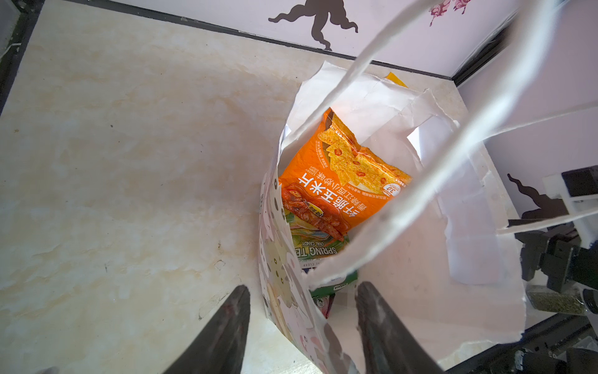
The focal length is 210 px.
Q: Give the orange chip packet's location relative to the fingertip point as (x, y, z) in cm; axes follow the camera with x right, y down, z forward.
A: (4.6, -4.5, 16.0)
